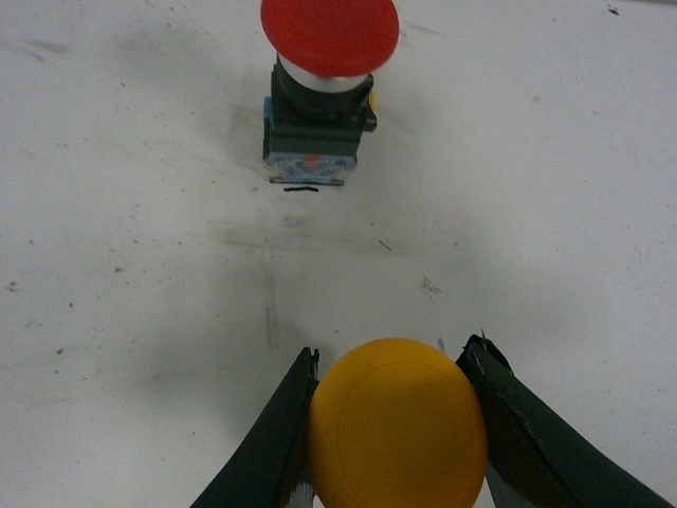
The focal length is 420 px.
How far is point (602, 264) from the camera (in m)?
0.20
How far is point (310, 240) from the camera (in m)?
0.17
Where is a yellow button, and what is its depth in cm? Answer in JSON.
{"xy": [398, 438], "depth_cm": 7.7}
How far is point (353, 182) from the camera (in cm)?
18.6
